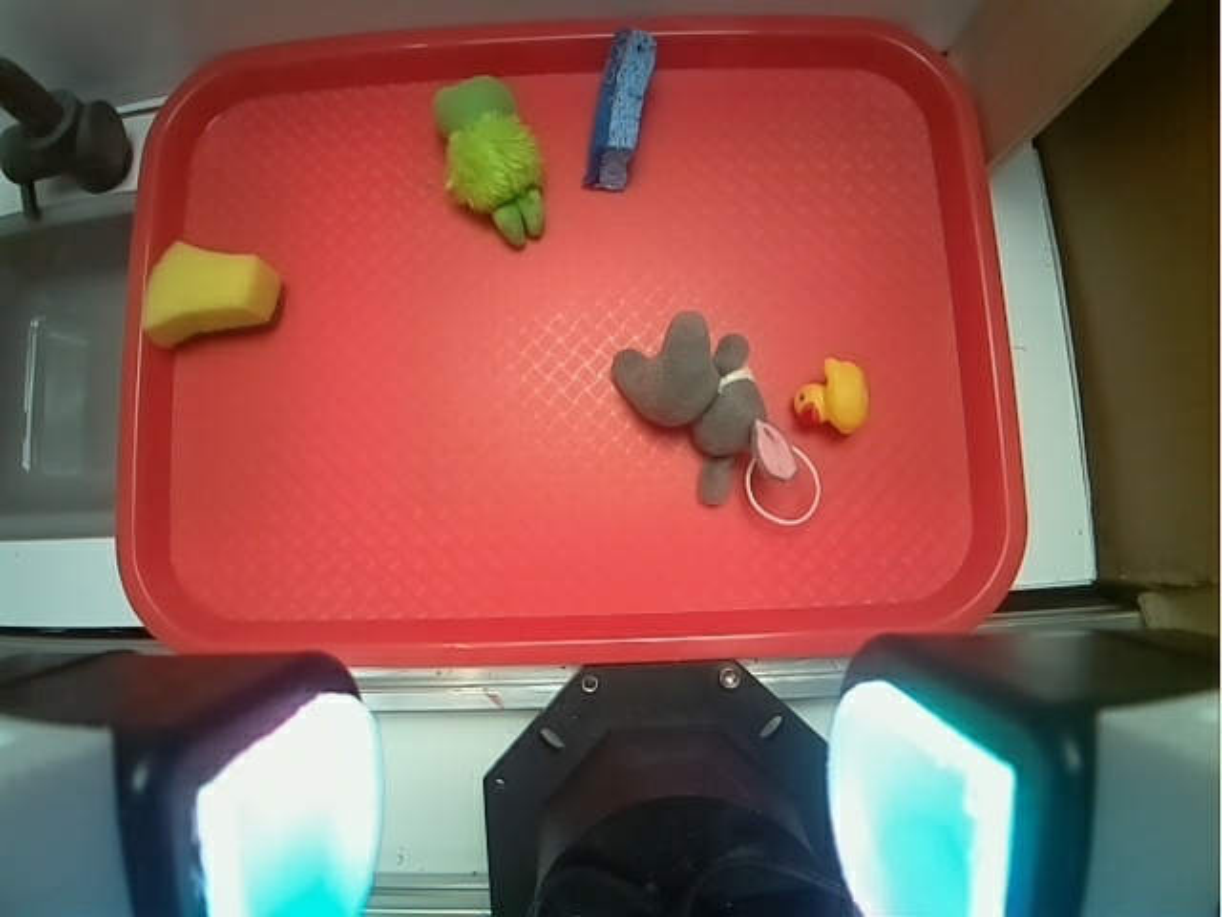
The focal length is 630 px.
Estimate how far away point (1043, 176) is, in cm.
31.6
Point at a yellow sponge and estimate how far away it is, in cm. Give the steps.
Position in the image: (212, 293)
Edges: (146, 289), (277, 314)
Size in the image = sqrt((277 - 146)^2 + (314 - 289)^2) = 133 px
Physical size: about 6.4 cm
Distance = focal length * physical size / size in the image = 630 * 6.4 / 133 = 30.3 cm
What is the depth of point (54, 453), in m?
0.320
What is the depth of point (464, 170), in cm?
30.2
